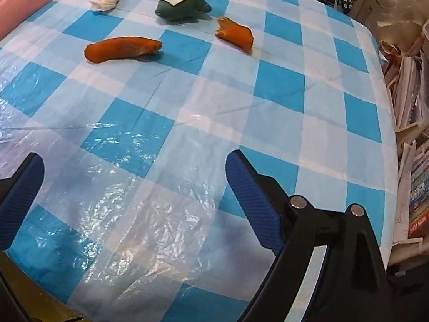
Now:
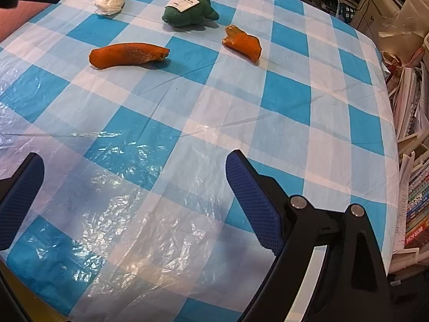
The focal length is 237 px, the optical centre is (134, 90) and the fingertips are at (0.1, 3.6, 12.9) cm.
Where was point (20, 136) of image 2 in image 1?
[20, 130]
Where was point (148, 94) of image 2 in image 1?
[142, 85]
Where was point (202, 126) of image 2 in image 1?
[196, 115]
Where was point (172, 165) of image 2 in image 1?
[165, 153]
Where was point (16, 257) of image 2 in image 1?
[16, 246]
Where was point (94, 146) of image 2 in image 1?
[91, 136]
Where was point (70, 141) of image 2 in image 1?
[68, 133]
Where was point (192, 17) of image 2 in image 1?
[185, 10]
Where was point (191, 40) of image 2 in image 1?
[184, 33]
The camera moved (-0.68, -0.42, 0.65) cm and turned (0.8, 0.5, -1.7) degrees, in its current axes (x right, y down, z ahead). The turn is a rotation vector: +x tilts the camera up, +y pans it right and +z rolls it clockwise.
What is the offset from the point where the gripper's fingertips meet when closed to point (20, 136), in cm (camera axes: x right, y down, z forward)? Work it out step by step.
Match in image 1: (20, 130)
Lens distortion: too large to triangulate
Depth by eye ≈ 18.1 cm
Right of the camera ≈ -9.6 cm
Down from the camera ≈ 3.9 cm
From the fingertips = (right, down, depth) − fingertips = (-9.6, 3.9, 18.1) − (0.1, 3.6, 12.9) = (-9.7, 0.3, 5.2) cm
If I closed now, would that point be between the fingertips? no
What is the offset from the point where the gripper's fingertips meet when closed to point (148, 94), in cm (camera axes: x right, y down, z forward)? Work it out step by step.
Match in image 1: (142, 85)
Lens distortion: small
With the camera's turn undone = (142, 85) rotated by (-0.8, -0.5, 1.7) degrees = (140, 89)
Disparity in x = 140 − 148 = -8 px, too small to triangulate
Depth by eye ≈ 21.0 cm
Right of the camera = (x − centre x) × depth ÷ focal length = (148 − 134) × 21.0 ÷ 237 = 1.2 cm
Down from the camera = (y − centre y) × depth ÷ focal length = (94 − 90) × 21.0 ÷ 237 = 0.4 cm
From the fingertips = (right, down, depth) − fingertips = (1.2, 0.4, 21.0) − (0.1, 3.6, 12.9) = (1.1, -3.2, 8.1) cm
If I closed now, would that point be between the fingertips? no
